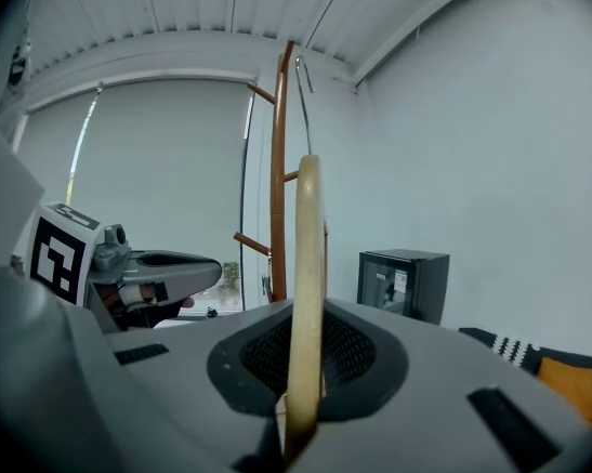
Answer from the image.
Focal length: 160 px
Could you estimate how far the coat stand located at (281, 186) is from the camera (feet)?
Roughly 1.2 feet.

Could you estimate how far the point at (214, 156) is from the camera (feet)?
Roughly 4.0 feet.

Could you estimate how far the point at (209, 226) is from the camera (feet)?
Roughly 4.1 feet.

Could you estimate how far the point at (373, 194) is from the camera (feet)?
Roughly 4.4 feet.

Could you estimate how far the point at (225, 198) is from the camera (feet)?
Roughly 4.2 feet.

